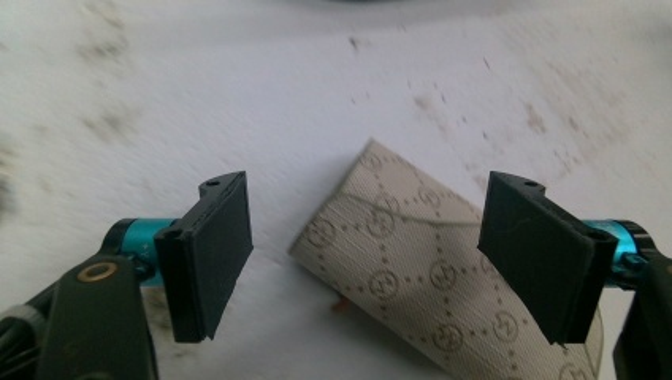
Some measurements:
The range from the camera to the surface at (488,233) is 97 mm.
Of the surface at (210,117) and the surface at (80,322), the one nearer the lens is the surface at (80,322).
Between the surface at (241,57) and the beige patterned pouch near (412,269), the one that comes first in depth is the beige patterned pouch near (412,269).
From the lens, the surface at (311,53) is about 179 mm away.
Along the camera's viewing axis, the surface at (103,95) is 135 mm out.
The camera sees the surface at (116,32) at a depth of 151 mm.
